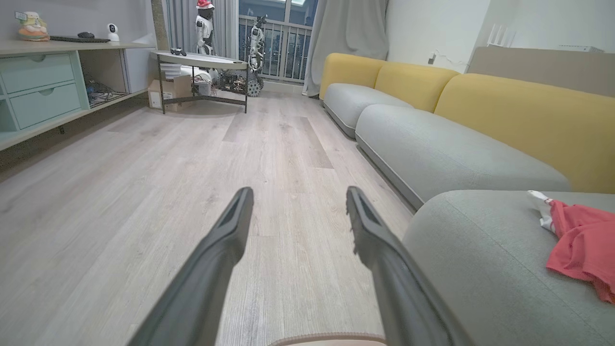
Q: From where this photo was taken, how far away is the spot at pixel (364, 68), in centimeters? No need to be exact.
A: 279 cm
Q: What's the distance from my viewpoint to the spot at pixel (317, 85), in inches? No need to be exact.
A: 140 in
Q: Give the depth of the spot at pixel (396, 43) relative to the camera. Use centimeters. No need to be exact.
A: 305 cm
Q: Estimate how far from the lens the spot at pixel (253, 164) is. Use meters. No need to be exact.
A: 1.36 m
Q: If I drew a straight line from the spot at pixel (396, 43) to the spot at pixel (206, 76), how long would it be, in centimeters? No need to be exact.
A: 244 cm
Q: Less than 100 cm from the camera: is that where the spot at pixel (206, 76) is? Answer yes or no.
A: No
